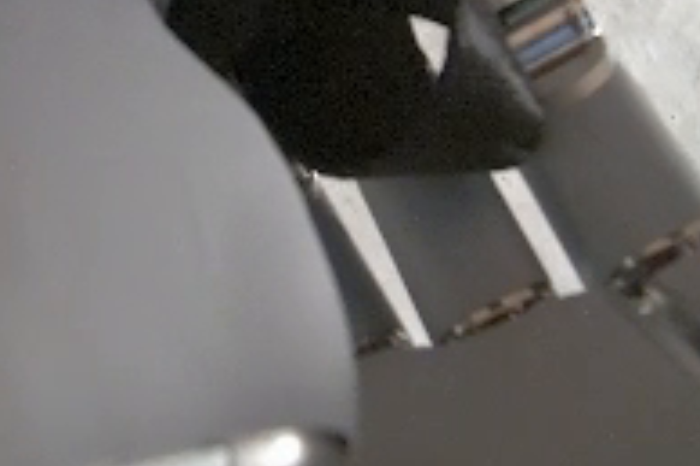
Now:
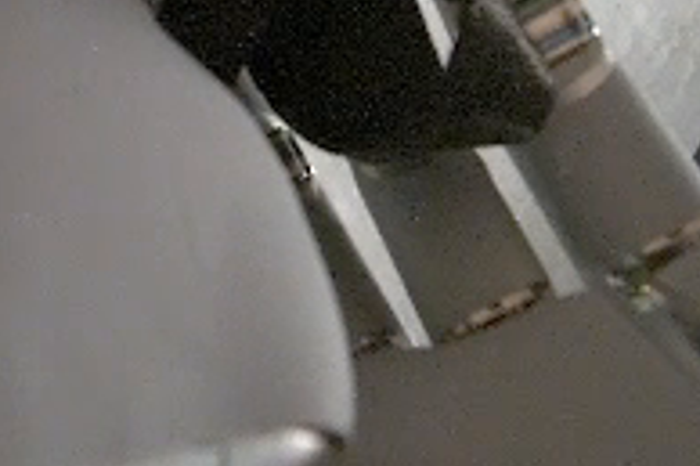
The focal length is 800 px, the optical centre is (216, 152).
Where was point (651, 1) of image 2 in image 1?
out of view
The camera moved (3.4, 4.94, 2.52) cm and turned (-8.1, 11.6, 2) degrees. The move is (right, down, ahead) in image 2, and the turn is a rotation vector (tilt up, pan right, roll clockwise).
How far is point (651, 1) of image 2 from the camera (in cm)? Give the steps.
In image 1: out of view, so can't triangulate
Estimated depth ≈ 148.1 cm
